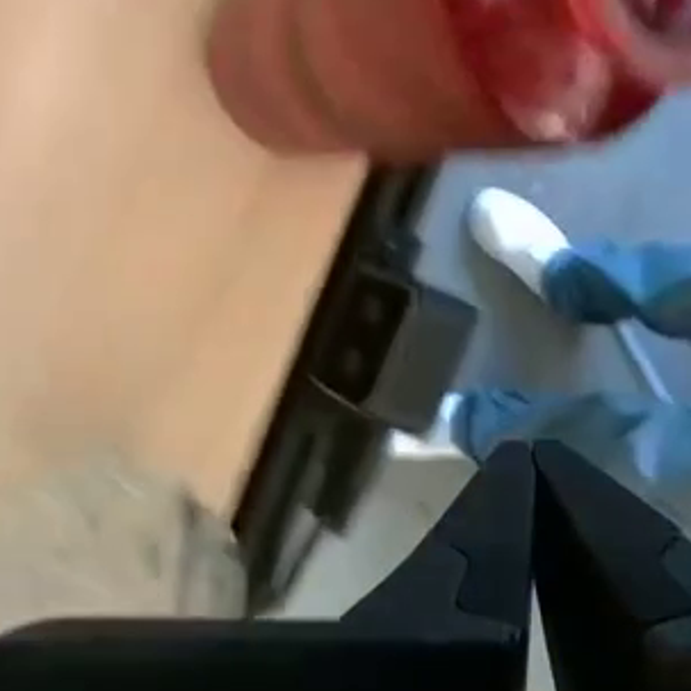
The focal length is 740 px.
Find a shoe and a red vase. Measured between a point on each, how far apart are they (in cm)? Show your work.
Shoe: at (518, 233), depth ≈ 121.8 cm
Red vase: at (420, 39), depth ≈ 11.1 cm
Gap across the image ≈ 17.0 cm
Depth gap = 121.8 - 11.1 = 110.7 cm
Distance = √(gap across the image² + depth gap²) = √(17.0² + 110.7²) = 112.0 cm
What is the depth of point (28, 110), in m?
0.168
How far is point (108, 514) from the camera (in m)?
0.195
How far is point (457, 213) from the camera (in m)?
1.209
